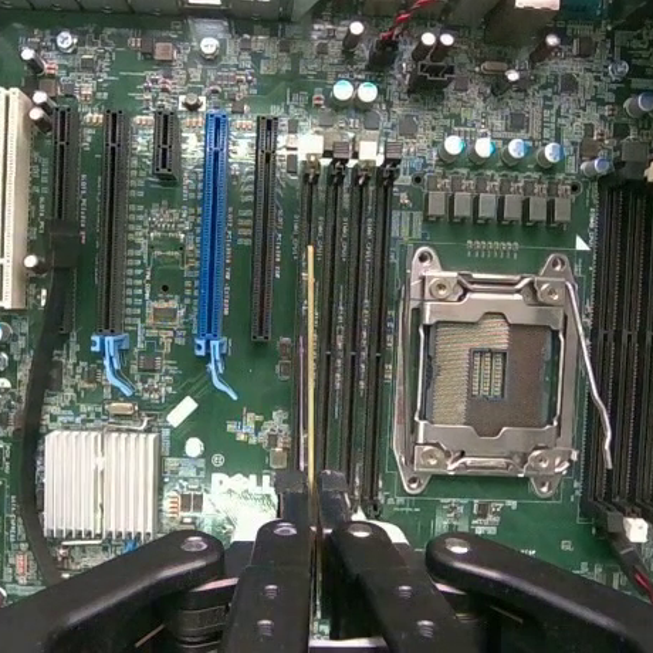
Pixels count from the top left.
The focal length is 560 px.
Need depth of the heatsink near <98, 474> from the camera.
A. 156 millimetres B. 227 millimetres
B. 227 millimetres
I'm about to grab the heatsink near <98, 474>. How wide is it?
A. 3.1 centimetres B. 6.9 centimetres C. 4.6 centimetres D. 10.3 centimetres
C. 4.6 centimetres
